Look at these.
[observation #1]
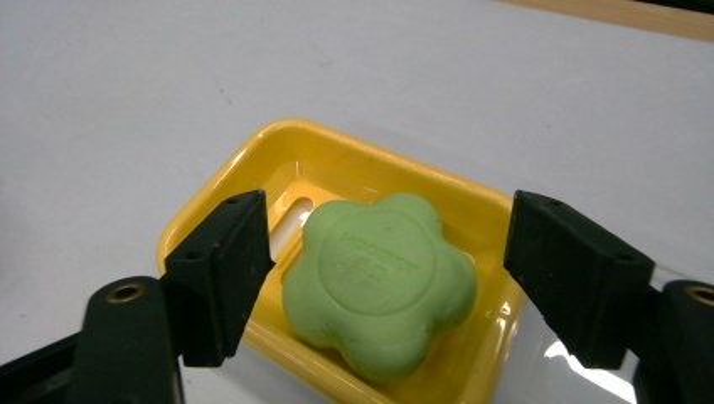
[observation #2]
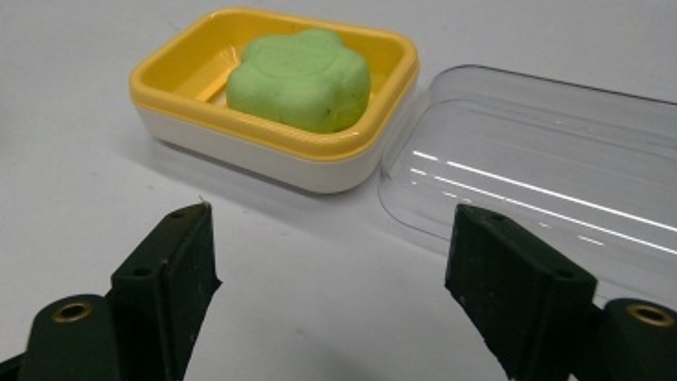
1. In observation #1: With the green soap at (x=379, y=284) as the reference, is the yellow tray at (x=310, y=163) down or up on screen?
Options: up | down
up
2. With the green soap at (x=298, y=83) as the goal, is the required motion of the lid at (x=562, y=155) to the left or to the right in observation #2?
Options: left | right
left
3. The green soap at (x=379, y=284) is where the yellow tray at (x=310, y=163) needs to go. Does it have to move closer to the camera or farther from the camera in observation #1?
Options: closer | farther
closer
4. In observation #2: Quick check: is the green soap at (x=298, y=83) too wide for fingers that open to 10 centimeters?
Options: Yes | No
No
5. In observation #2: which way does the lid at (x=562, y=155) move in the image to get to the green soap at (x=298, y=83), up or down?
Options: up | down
up
